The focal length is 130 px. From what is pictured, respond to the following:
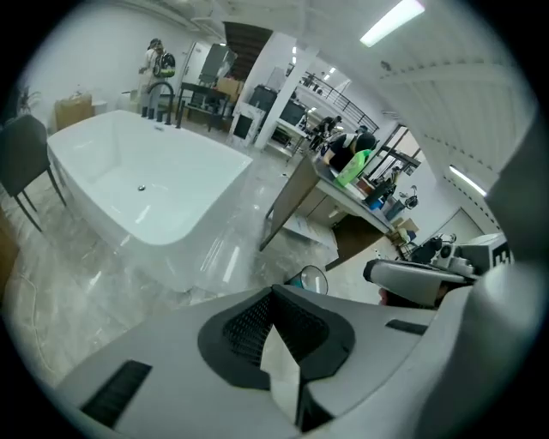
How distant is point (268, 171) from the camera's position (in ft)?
6.884

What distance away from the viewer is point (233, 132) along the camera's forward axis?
83.90 inches

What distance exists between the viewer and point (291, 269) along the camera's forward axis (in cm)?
107.7

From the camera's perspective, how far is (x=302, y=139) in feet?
7.786

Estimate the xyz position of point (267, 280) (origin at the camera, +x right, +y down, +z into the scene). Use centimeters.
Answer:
(-5.8, 45.1, 91.3)

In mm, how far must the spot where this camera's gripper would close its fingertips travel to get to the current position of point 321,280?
888

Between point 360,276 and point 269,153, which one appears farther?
point 269,153

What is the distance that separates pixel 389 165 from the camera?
511.0 cm

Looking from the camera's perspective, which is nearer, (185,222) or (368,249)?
(185,222)

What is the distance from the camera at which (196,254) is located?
0.476 m

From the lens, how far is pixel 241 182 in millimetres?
769

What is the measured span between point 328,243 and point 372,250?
5.904 feet

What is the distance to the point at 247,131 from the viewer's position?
2.129 m

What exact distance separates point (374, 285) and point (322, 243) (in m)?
1.313

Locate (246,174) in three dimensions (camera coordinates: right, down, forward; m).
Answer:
(-0.189, -0.308, 0.827)

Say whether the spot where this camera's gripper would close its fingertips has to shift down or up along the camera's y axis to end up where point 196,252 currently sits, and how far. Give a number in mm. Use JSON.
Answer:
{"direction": "down", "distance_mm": 76}

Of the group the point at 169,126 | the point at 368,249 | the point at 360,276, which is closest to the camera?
the point at 169,126

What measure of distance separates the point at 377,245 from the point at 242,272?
312.1 cm

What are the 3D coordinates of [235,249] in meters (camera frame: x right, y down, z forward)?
(-0.302, 0.220, 0.956)

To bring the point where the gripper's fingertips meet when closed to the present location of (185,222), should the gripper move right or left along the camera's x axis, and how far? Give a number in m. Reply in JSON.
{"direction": "left", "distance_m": 0.254}

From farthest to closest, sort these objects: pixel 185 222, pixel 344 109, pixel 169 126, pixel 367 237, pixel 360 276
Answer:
pixel 344 109, pixel 360 276, pixel 367 237, pixel 169 126, pixel 185 222

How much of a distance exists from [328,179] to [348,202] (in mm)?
197

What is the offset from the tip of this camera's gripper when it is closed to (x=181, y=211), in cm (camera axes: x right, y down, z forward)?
(-28.2, -8.0, 22.1)

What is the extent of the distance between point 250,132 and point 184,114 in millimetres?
1861

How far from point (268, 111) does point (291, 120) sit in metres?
0.542

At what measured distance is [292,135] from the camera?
246.9cm

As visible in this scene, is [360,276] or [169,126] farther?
[360,276]
